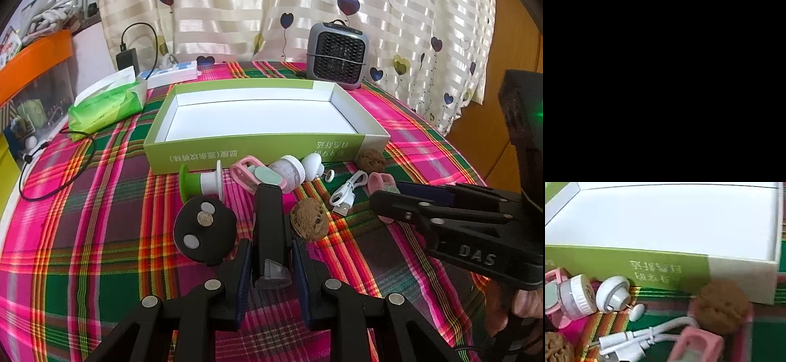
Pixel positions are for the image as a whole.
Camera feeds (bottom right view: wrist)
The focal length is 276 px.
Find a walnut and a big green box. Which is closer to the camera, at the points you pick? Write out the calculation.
Walnut: at (719, 307), depth ≈ 14.0 cm
Big green box: at (600, 257), depth ≈ 17.5 cm
Comparison: 14.0 < 17.5
Answer: walnut
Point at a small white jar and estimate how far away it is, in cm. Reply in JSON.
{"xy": [578, 297], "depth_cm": 16.4}
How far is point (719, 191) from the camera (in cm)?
25.0
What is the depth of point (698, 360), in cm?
12.0
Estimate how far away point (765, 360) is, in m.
0.138
